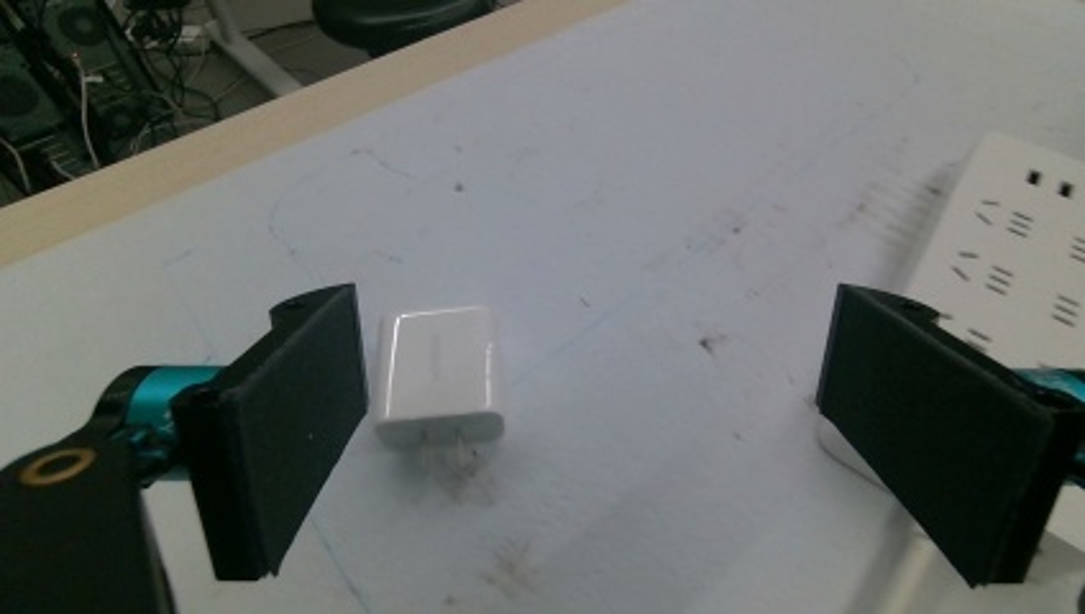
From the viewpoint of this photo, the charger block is 20.7cm away.
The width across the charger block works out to 4.3cm.
